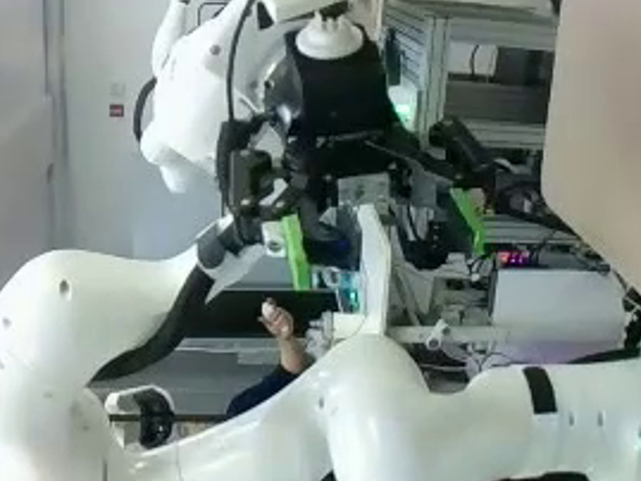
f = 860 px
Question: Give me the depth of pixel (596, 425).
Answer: about 78.3 centimetres

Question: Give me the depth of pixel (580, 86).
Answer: about 83.1 centimetres

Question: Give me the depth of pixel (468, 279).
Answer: about 253.6 centimetres

